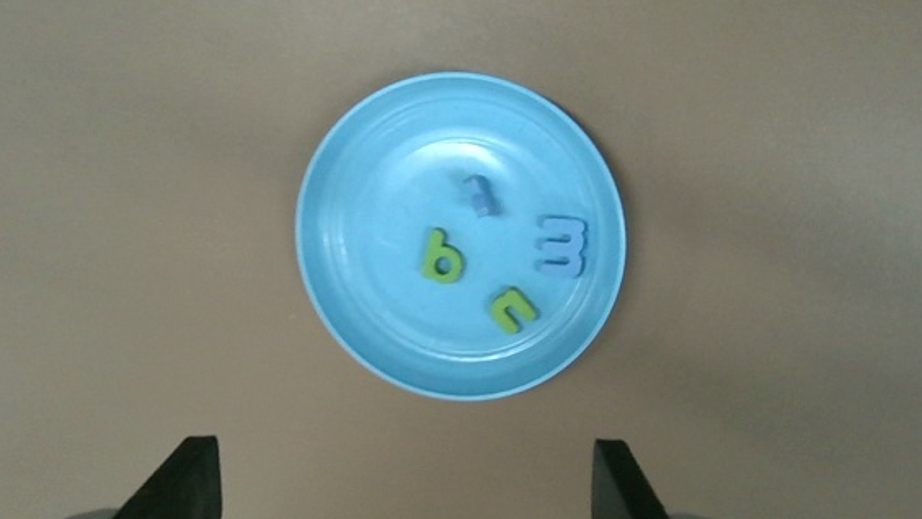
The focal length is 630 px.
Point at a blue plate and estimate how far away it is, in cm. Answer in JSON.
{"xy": [461, 221], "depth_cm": 39.5}
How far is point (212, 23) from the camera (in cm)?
40.5
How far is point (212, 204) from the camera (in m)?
0.431
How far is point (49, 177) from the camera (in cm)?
45.3
